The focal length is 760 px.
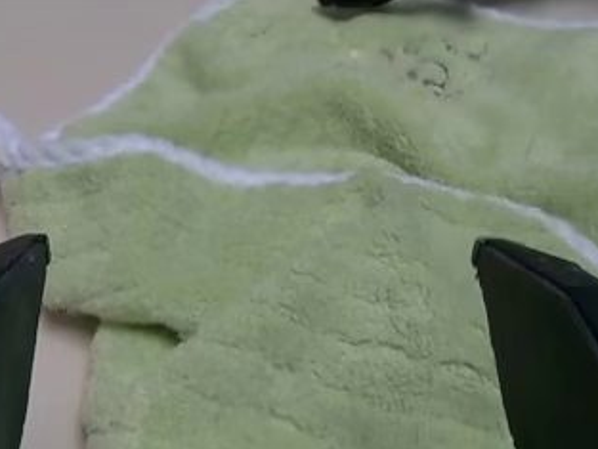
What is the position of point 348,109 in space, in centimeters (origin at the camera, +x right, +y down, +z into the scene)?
(2.0, -4.8, 32.2)

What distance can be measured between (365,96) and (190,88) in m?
0.080

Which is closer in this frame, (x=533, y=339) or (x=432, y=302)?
(x=533, y=339)

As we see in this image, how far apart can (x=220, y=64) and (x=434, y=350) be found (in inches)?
7.43

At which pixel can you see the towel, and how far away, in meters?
(341, 297), 0.230 meters

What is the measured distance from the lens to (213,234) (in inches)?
10.20

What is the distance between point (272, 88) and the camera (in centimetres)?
33.6

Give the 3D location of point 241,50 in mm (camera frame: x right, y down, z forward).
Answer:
(-28, -85, 366)

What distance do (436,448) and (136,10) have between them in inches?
11.68

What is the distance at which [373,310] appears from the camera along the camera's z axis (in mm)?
226

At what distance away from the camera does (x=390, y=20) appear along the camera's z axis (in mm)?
397

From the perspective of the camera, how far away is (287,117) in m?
0.322

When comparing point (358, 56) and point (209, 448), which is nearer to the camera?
point (209, 448)

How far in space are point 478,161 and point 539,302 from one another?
206 millimetres

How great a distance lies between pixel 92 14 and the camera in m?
0.400

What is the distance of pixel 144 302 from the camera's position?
0.235 meters

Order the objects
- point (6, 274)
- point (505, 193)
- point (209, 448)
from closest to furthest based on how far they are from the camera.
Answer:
point (6, 274), point (209, 448), point (505, 193)

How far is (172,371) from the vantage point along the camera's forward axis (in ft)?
0.715
